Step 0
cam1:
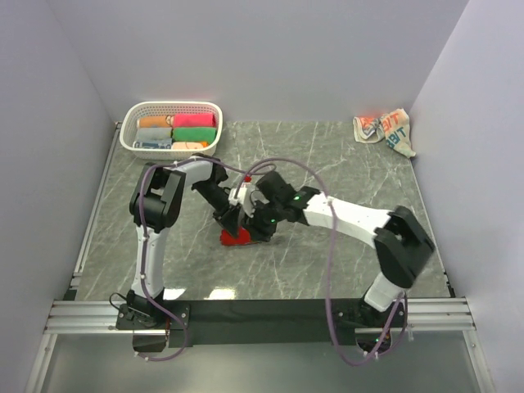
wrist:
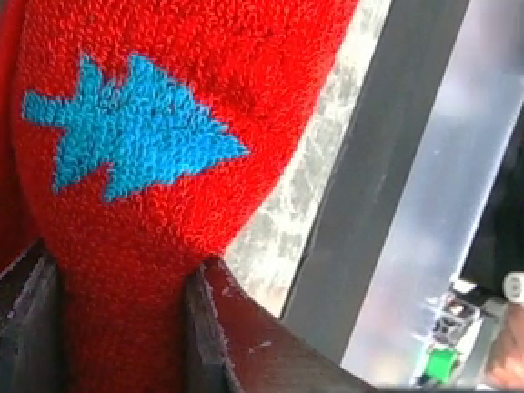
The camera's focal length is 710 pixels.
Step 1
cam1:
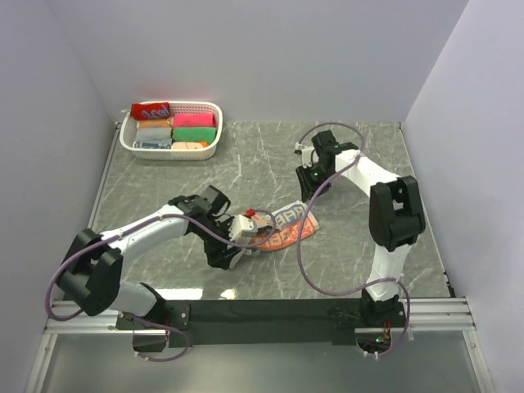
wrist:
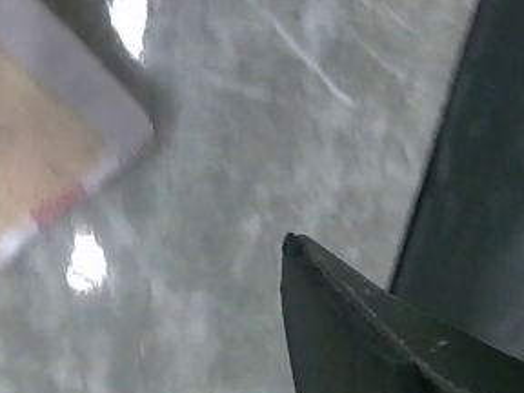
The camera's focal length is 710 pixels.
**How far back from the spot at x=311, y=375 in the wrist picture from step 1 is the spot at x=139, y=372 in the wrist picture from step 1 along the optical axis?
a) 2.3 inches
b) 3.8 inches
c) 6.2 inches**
b) 3.8 inches

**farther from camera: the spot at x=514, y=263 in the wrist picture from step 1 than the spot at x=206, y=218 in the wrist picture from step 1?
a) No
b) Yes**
b) Yes

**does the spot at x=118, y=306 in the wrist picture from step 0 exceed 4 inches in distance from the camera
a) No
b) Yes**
b) Yes

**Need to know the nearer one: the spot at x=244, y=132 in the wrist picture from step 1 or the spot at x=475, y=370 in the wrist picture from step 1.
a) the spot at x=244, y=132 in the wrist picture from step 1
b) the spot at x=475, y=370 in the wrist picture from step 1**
b) the spot at x=475, y=370 in the wrist picture from step 1

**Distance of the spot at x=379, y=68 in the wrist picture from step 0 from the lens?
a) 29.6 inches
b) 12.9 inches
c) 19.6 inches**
b) 12.9 inches

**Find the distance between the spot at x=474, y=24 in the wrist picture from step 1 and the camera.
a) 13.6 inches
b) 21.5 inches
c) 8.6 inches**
c) 8.6 inches

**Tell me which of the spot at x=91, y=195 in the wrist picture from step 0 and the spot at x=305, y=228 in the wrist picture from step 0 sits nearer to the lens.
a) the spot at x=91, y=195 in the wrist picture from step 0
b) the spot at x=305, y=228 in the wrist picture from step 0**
a) the spot at x=91, y=195 in the wrist picture from step 0

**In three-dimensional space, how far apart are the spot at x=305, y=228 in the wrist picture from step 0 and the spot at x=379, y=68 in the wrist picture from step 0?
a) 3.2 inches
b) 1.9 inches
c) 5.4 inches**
a) 3.2 inches

